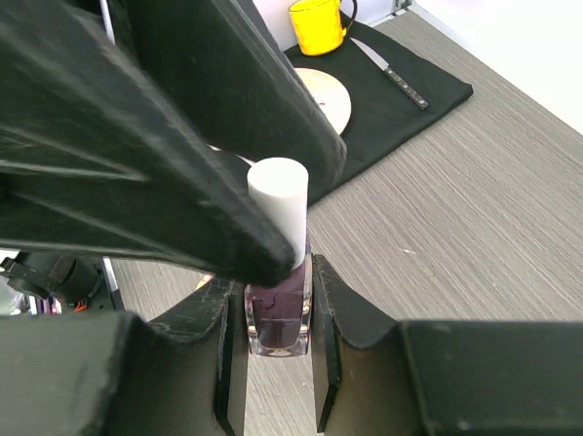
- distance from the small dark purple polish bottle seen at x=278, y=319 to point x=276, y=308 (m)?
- 0.005m
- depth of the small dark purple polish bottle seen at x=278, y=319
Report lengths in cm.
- 11.5cm
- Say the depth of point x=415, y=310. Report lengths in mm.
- 468mm
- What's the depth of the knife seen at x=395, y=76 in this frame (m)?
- 0.652m
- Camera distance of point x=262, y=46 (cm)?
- 10.1cm
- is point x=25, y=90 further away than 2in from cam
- yes
